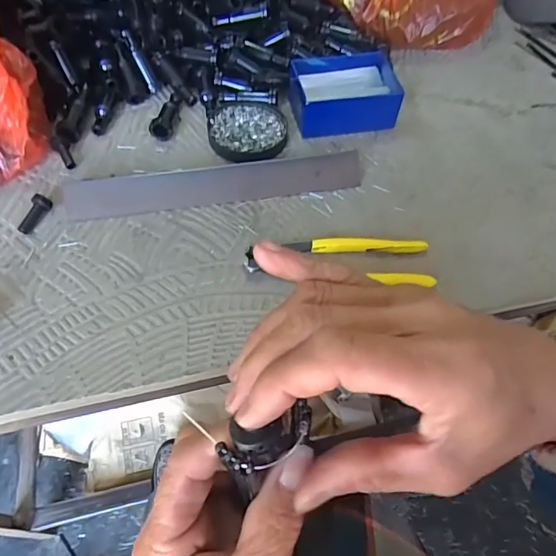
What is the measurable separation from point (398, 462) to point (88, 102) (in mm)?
493

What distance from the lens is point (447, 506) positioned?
1028 millimetres

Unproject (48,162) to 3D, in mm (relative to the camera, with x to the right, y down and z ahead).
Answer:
(-237, -120, 475)

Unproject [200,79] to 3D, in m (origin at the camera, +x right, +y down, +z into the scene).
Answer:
(-0.091, -0.233, 0.538)

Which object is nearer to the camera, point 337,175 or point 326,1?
point 337,175

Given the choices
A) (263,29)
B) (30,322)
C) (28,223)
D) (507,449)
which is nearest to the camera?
(507,449)

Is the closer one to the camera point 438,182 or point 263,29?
point 438,182

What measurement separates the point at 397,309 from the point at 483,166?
410mm

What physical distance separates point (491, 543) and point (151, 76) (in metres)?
1.102

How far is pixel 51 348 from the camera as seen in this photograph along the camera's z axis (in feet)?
1.183

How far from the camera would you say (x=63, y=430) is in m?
1.039

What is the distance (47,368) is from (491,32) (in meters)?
0.723

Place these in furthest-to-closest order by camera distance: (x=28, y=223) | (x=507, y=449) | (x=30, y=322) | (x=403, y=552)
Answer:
(x=403, y=552) > (x=28, y=223) > (x=30, y=322) > (x=507, y=449)

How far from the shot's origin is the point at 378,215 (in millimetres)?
451

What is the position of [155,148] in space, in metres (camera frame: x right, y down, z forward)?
(-0.131, -0.139, 0.490)

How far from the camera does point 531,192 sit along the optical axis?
476 millimetres

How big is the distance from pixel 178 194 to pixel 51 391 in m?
0.209

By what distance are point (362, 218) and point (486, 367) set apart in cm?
31.8

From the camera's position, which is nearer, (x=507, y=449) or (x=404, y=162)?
(x=507, y=449)

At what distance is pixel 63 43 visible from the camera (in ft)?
1.626

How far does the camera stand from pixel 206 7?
1.797 feet

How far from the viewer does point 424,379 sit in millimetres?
138

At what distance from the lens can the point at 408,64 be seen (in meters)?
0.607
